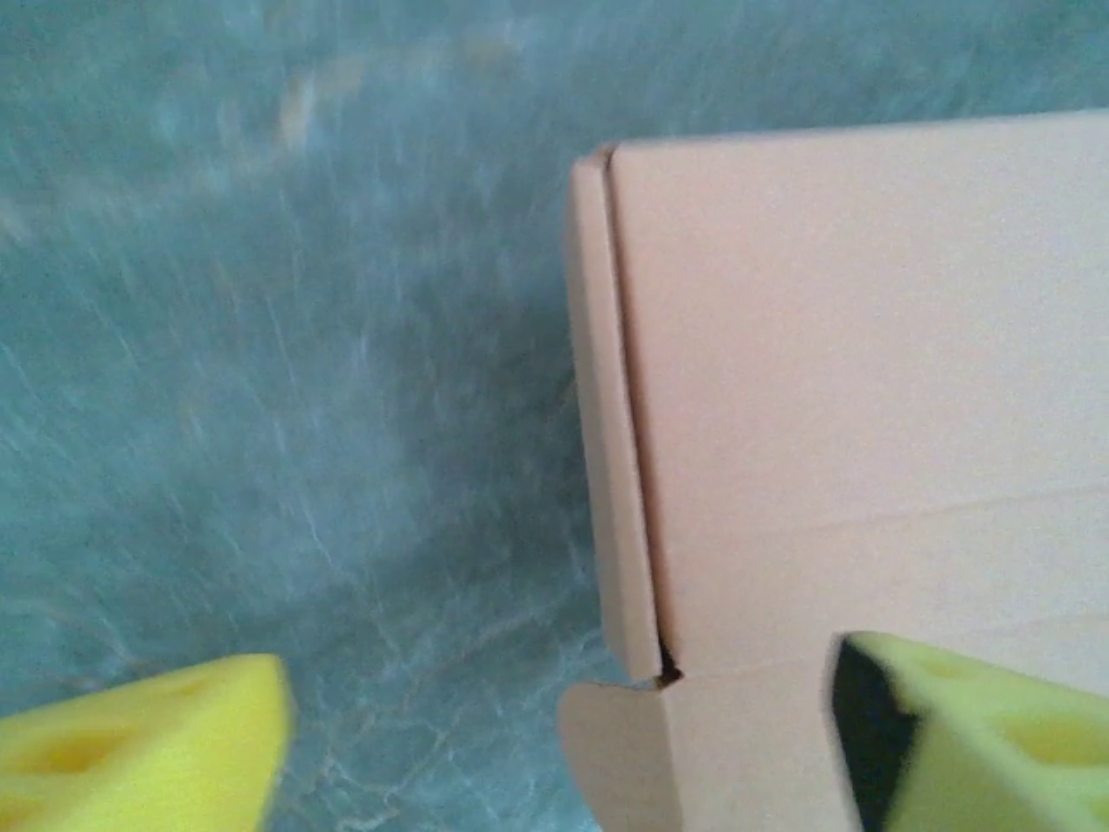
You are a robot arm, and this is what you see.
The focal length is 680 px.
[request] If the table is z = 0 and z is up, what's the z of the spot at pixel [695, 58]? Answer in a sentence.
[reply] It's 0.0 cm up.
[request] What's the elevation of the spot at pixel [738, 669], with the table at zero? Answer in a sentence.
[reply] It's 7.9 cm up.
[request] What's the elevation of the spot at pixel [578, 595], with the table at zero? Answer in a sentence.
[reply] It's 0.0 cm up.
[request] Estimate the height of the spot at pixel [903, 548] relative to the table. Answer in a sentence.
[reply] Its height is 9.0 cm.
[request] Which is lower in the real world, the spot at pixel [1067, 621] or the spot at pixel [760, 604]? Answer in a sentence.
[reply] It's the spot at pixel [760, 604].
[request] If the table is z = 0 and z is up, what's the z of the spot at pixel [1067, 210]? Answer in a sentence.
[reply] It's 10.8 cm up.
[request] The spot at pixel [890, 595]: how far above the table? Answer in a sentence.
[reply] It's 8.9 cm up.
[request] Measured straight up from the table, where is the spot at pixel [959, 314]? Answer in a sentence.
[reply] It's 9.8 cm up.
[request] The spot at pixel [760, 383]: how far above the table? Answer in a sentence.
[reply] It's 8.3 cm up.
